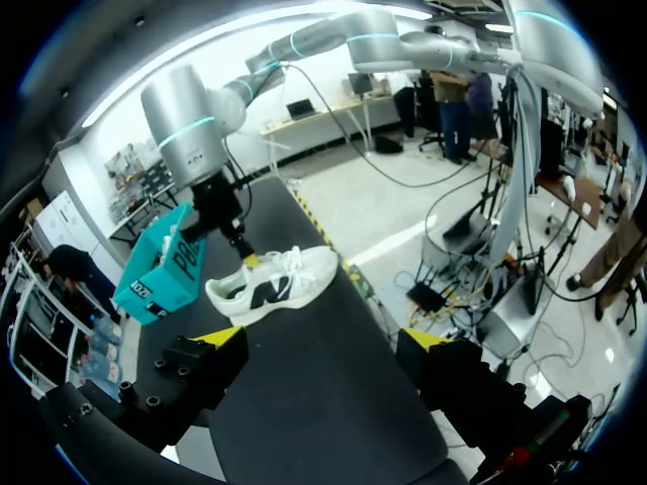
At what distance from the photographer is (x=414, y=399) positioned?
25.1 cm

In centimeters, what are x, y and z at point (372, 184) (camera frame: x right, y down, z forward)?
(55.3, -70.7, 226.8)

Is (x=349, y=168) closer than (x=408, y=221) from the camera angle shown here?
No

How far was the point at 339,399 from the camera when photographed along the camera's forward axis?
287 millimetres

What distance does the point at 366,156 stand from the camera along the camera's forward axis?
9.447 feet

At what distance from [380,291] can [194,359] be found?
3.943 ft

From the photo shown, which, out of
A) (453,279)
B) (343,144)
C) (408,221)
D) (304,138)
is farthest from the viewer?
(343,144)

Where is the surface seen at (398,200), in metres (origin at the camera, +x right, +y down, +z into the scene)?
(0.737, -0.458, 1.951)

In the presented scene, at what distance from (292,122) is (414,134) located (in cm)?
218.5

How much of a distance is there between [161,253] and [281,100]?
2796 mm

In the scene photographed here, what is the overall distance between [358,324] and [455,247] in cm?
82.0

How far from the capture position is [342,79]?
102.70 inches

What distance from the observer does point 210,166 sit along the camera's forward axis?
250mm

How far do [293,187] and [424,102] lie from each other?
2.183 m

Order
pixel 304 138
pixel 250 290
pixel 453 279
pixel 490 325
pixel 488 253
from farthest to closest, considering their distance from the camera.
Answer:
pixel 304 138 → pixel 453 279 → pixel 488 253 → pixel 490 325 → pixel 250 290

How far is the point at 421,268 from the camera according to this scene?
114.9 centimetres

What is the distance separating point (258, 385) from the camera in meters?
0.331

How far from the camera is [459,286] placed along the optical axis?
38.34 inches

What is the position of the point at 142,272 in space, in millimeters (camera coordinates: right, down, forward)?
(-706, 96, 608)

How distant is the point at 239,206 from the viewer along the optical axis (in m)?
0.315

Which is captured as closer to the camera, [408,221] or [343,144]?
[408,221]

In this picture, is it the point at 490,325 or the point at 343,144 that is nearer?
the point at 490,325

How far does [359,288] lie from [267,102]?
2812mm
